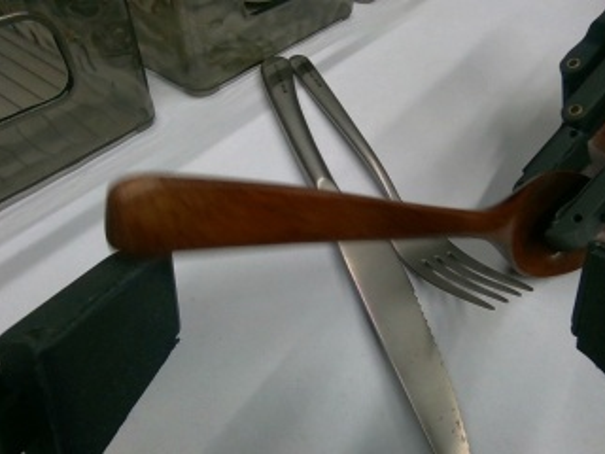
Along the camera's viewing axis, the spot at (137, 250) is 7cm out.
From the lens, the spot at (505, 383) is about 13cm away.
Relative to the camera, the spot at (545, 400) sits at a depth of 13cm.
The estimated distance from the spot at (269, 392) to the spot at (505, 383) is 8cm.
In this image, the depth of the spot at (261, 367) is roughly 13cm.
Looking through the camera, the spot at (290, 398) is about 13cm away.
The camera is separated from the spot at (269, 392) by 13cm.
